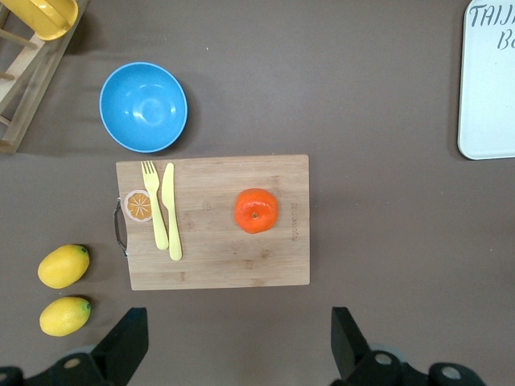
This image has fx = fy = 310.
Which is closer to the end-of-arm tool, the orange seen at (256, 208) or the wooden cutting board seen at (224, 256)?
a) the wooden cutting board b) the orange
b
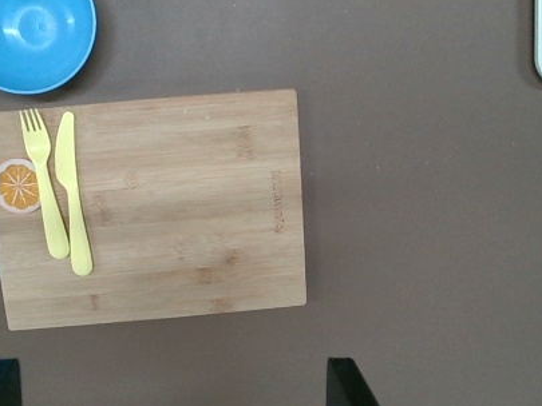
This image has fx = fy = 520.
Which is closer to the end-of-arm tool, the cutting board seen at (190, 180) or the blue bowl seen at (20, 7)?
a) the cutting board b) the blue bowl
a
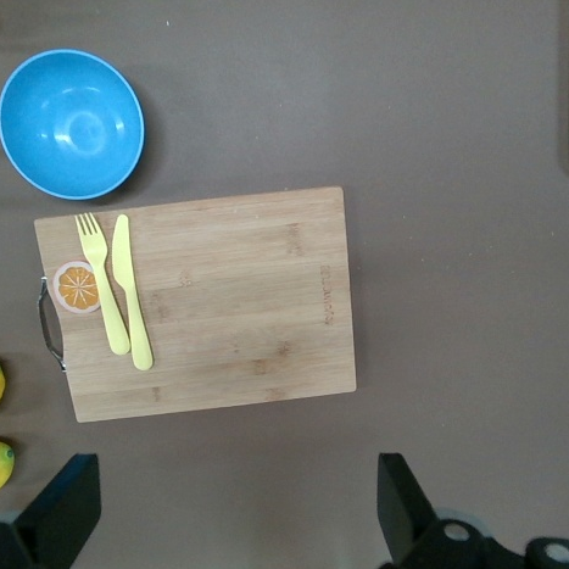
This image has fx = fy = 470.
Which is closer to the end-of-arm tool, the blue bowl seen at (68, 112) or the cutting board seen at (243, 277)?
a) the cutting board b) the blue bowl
a
